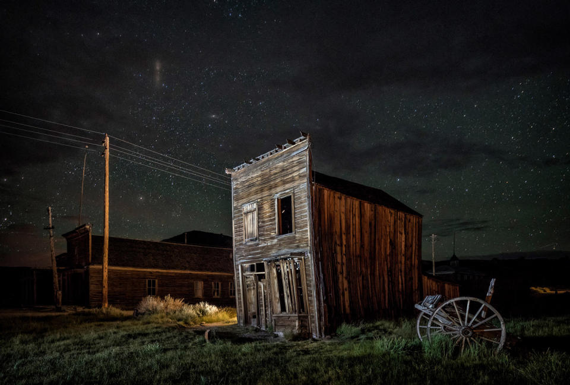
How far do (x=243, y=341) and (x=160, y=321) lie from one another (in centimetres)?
736

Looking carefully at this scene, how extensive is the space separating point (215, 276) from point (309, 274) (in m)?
19.8

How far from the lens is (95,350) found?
11.7m

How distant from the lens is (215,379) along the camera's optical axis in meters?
7.74

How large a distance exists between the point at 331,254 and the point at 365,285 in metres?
2.36

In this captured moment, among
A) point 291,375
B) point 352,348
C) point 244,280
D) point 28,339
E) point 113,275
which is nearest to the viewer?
point 291,375

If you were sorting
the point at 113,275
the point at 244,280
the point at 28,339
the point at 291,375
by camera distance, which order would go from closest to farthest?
the point at 291,375 → the point at 28,339 → the point at 244,280 → the point at 113,275

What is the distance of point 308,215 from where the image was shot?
47.3 ft

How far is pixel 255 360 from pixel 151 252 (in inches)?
909

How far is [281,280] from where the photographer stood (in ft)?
54.8

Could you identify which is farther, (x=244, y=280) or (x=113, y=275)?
(x=113, y=275)

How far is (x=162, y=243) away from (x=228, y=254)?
6121mm

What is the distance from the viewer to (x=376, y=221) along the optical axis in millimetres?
17094

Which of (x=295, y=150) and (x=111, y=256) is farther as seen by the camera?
(x=111, y=256)

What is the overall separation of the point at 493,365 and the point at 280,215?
9.74m

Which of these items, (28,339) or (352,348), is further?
(28,339)

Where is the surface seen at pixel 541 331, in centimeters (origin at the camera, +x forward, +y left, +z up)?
(1263, -837, -455)

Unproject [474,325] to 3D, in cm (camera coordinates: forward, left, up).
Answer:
(917, -448, -315)

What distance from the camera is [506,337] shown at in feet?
29.0

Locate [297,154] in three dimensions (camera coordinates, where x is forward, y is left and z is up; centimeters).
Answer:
(1517, -50, 150)

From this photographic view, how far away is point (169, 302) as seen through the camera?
23.4 metres

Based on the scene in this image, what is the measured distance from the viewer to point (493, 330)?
885cm

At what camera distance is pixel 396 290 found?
17500 mm
